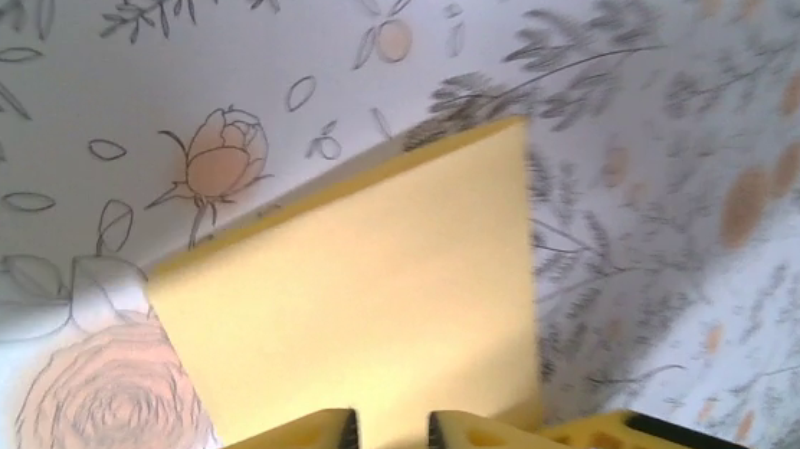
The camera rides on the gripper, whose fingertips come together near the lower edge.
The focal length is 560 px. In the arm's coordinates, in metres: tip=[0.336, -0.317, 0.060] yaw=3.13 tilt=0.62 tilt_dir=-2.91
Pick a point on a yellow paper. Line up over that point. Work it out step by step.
Yellow paper: pixel (380, 300)
Spot straight below the gripper: (280, 331)
Offset right in the image: about 0.027 m
Offset up in the image: about 0.001 m
Image right, in the arm's axes = (cos(yaw), sin(yaw)) = (cos(3.13), sin(3.13)) = (-1.000, 0.012)
Image up, in the arm's axes = (-sin(yaw), cos(yaw)) = (-0.012, -1.000)
Move = offset right * image right + offset up * image up = 0.027 * (-1.000, 0.012) + 0.001 * (-0.012, -1.000) = (-0.027, -0.001) m
New position = tip + move = (0.336, -0.317) + (-0.027, -0.001) = (0.309, -0.318) m
Distance to move = sqrt((-0.027)^2 + (-0.001)^2) = 0.027 m
Lined up before moving (within 0.02 m)? 0.027 >= 0.02, so no
